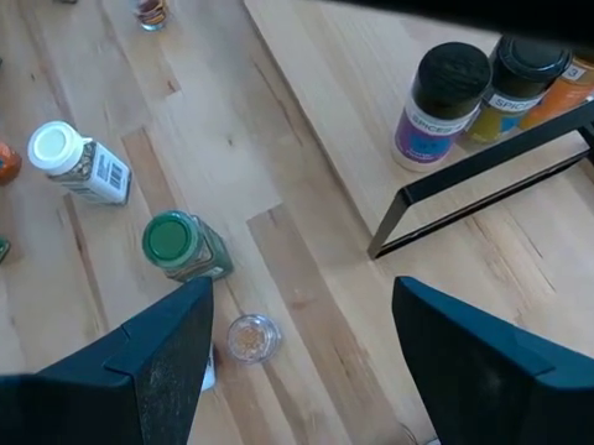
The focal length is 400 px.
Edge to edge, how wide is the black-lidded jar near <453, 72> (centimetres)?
4.4 centimetres.
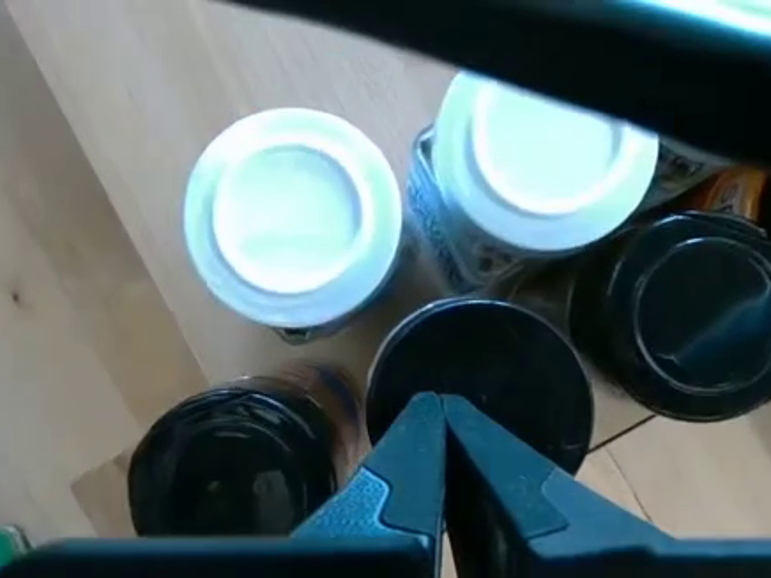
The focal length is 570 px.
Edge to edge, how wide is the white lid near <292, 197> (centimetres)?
4.3 centimetres.
